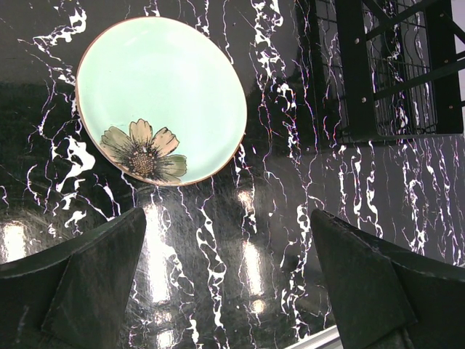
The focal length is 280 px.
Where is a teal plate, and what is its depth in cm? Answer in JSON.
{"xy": [162, 107], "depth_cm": 33.7}
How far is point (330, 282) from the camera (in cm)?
12.0
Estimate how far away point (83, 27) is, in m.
0.309
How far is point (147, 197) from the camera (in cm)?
33.0
